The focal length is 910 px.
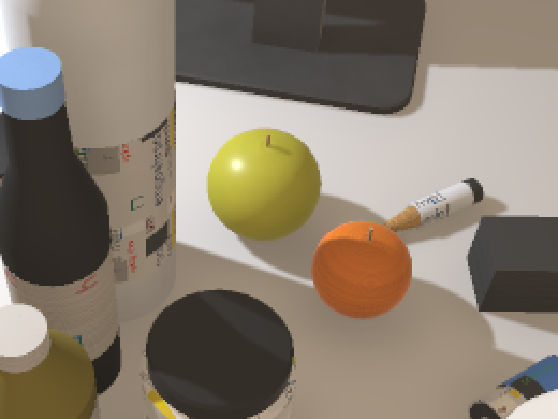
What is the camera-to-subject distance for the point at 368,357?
0.584m

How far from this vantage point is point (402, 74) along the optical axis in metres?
0.768

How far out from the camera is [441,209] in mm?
659

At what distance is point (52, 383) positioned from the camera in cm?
41.6

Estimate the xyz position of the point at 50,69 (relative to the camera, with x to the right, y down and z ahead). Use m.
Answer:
(-0.100, -0.061, 0.395)

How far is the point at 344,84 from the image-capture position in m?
0.754

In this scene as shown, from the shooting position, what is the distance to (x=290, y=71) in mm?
761

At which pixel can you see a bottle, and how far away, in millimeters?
(35, 417), 413 millimeters

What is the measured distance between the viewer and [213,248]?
637 millimetres

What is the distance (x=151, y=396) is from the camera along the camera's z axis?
458 millimetres
